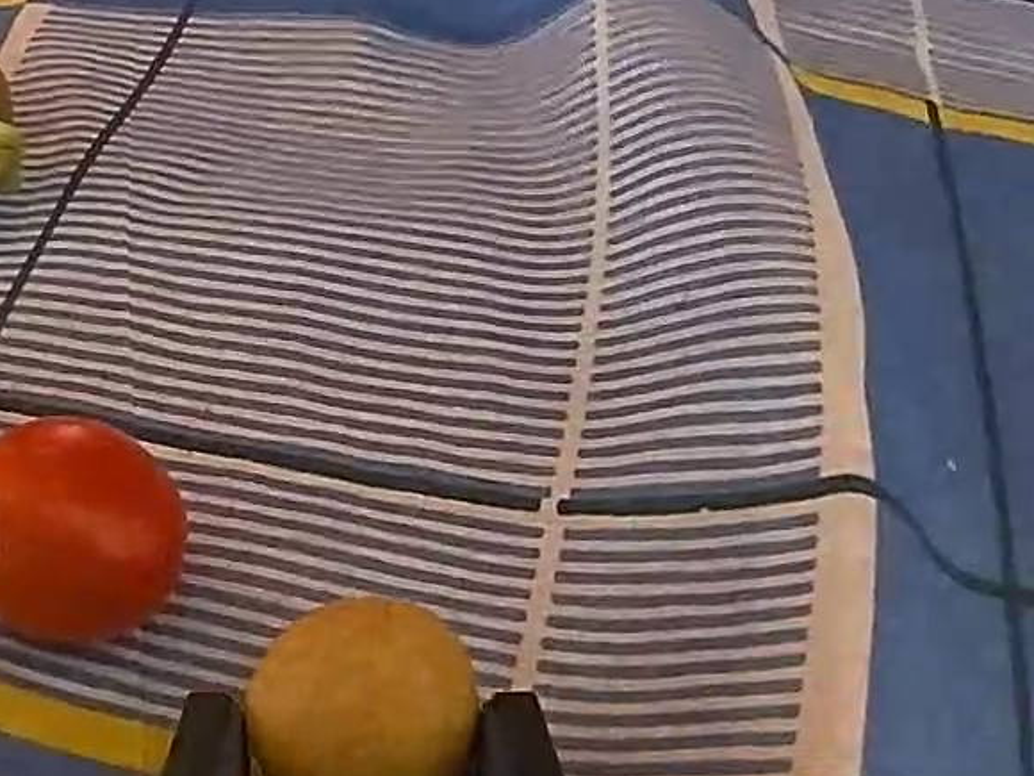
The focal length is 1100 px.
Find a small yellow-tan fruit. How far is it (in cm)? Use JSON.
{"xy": [366, 705], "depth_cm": 11.1}
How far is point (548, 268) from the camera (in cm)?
17.0
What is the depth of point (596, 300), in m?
0.163
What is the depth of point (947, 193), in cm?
17.9
